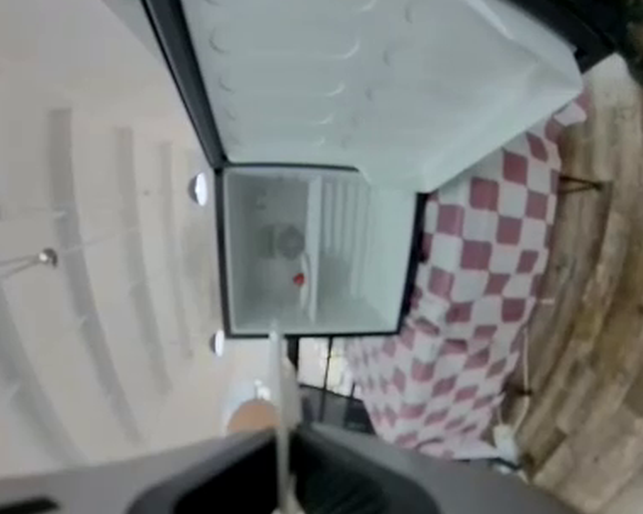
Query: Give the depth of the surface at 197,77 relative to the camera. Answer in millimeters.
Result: Depth: 252 mm.
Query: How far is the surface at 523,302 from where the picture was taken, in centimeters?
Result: Estimated at 60.5 cm.
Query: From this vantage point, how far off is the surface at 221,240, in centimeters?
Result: That's 52.4 cm.
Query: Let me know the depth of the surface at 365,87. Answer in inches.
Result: I'd estimate 12.0 in.
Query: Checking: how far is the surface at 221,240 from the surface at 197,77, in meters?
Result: Approximately 0.332 m.
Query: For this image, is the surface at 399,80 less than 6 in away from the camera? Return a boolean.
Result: false
